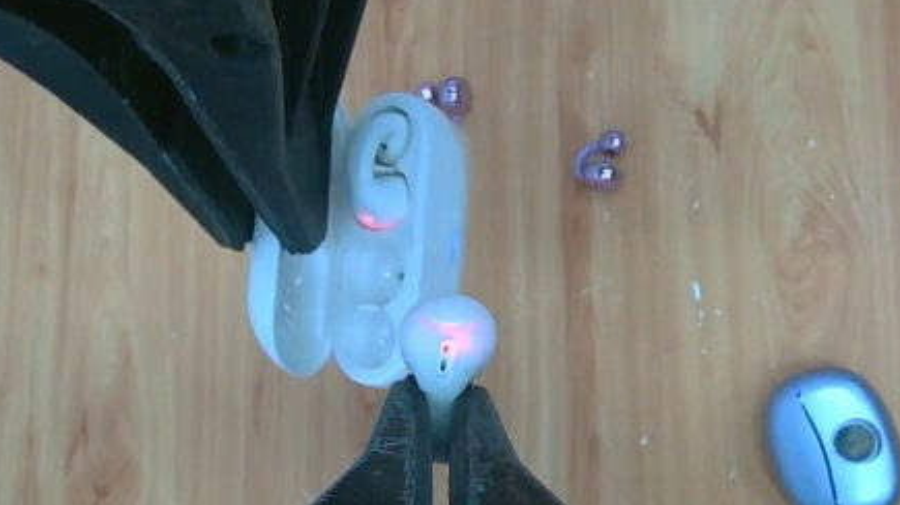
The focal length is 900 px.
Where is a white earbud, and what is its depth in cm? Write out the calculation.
Pixel: (445, 330)
Edge pixels: (401, 337), (473, 378)
Size in pixels = sqrt((473 - 401)**2 + (378 - 337)**2) = 83 px
Physical size ~ 1.3 cm
Distance from the camera = focal length * physical size / size in pixels = 900 * 1.3 / 83 = 14.1 cm
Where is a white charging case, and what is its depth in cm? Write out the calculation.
Pixel: (336, 294)
Edge pixels: (286, 369), (447, 118)
Size in pixels = sqrt((447 - 286)**2 + (369 - 118)**2) = 298 px
Physical size ~ 6.8 cm
Distance from the camera = focal length * physical size / size in pixels = 900 * 6.8 / 298 = 20.5 cm
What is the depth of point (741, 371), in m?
0.386
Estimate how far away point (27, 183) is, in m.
0.566
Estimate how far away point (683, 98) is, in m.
0.409
